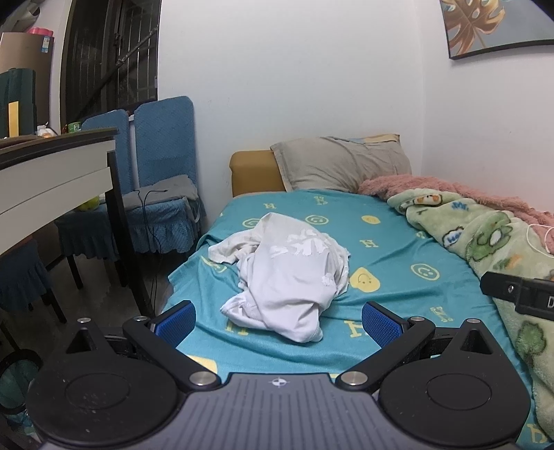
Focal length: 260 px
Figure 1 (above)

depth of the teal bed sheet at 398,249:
0.632 metres
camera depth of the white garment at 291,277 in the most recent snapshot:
0.402 metres
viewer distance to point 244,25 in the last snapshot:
1.007 metres
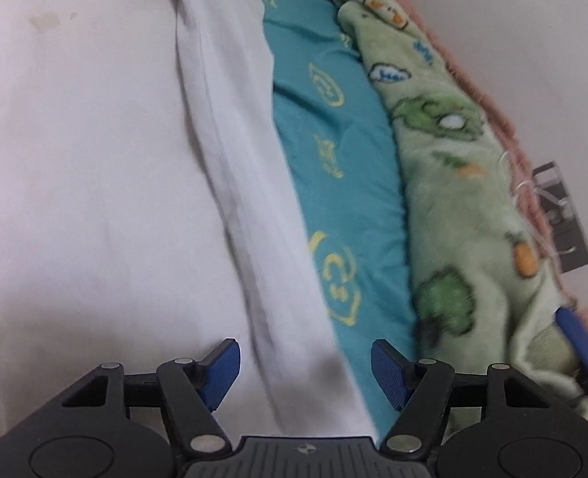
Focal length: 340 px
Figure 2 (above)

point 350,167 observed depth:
0.390 metres
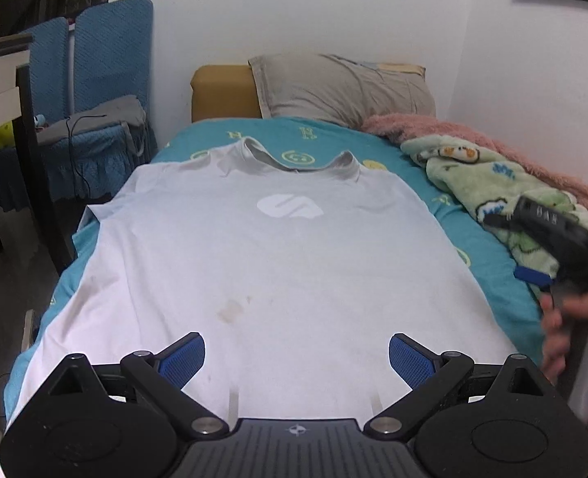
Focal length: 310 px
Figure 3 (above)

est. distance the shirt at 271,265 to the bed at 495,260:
0.397 metres
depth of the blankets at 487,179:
0.575 metres
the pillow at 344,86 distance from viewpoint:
0.933 metres
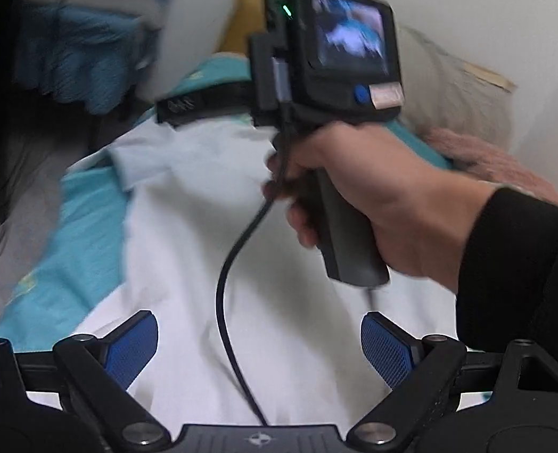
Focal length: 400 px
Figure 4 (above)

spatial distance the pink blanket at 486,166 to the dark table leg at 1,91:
1.033 metres
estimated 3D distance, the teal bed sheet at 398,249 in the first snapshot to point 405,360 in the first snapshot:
0.624 metres
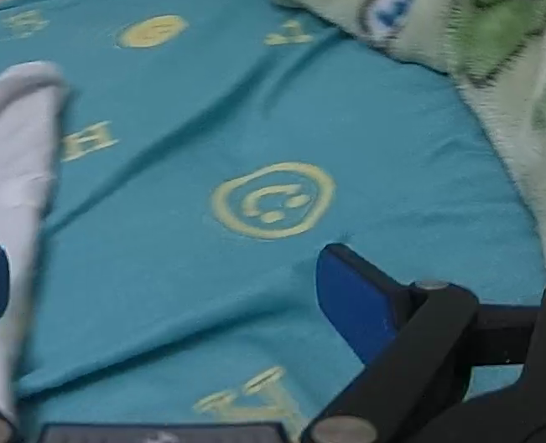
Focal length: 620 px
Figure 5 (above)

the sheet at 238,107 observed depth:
0.474 metres
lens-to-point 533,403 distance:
0.067 metres
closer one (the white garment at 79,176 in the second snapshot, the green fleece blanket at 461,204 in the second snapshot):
the white garment
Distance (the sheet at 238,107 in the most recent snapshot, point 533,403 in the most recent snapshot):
0.425 metres
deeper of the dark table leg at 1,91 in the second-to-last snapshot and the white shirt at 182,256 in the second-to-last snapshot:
the dark table leg
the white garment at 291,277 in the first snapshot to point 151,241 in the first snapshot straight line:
0.867 metres
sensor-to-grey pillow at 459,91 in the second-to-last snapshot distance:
0.987 metres
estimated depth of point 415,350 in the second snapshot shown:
0.335 metres
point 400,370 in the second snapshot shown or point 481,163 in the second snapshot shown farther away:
point 481,163 in the second snapshot shown
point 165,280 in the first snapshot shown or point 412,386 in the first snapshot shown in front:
point 412,386 in the first snapshot shown
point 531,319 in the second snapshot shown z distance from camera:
0.291 metres
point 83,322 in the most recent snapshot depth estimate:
0.322 metres
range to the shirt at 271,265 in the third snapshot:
0.340 metres
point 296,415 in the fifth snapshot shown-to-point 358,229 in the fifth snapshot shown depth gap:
0.077 metres
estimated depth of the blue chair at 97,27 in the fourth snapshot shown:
0.706 metres
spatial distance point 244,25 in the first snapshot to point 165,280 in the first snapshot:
1.415 metres
